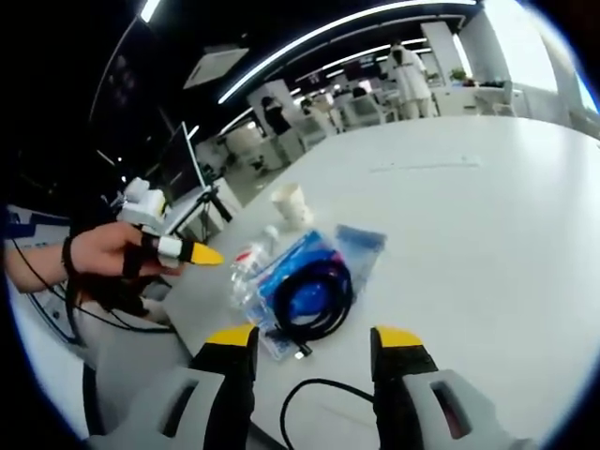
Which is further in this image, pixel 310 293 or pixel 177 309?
pixel 177 309

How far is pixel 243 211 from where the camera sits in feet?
2.25

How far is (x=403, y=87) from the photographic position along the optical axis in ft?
5.96

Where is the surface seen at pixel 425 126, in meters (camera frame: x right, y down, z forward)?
(0.489, -0.459, 0.645)

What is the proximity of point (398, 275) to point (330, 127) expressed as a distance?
9.309ft

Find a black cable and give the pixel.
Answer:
(309, 295)

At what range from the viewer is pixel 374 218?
33.8 cm

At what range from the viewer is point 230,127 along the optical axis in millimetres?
4003

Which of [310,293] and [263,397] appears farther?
[310,293]

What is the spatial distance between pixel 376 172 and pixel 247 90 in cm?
470.1

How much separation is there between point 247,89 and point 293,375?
5.07 meters

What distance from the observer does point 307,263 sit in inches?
10.95

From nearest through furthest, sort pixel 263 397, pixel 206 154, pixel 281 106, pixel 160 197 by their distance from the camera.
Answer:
pixel 263 397 < pixel 160 197 < pixel 281 106 < pixel 206 154

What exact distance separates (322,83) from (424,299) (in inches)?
145.10

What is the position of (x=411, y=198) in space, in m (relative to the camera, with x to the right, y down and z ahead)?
(0.192, -0.068, 0.337)

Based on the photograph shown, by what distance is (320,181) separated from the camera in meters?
0.58

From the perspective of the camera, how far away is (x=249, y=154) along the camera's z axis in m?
4.20

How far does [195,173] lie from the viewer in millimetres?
524
